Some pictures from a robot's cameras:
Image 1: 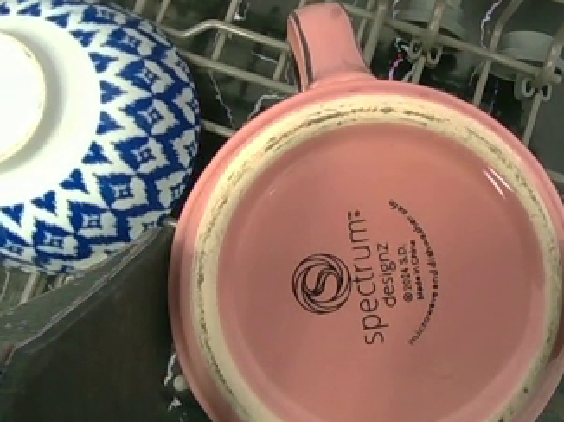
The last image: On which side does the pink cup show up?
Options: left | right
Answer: right
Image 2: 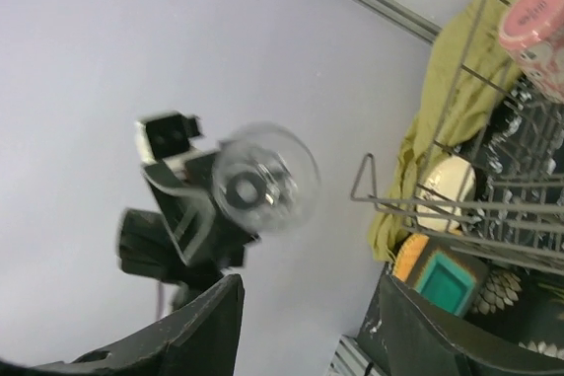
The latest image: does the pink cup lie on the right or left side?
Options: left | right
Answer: right
